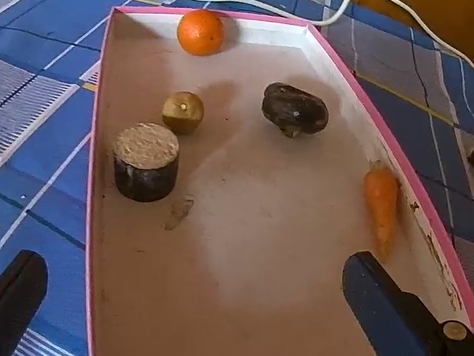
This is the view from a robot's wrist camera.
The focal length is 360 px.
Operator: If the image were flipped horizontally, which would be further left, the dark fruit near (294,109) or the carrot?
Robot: the carrot
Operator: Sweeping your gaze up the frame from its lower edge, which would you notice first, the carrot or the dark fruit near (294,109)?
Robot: the carrot
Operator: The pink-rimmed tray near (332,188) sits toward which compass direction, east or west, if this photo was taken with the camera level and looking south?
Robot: west
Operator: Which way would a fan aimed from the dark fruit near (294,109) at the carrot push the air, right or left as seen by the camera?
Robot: right
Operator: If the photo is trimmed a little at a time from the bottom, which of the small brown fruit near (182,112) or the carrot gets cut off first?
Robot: the carrot
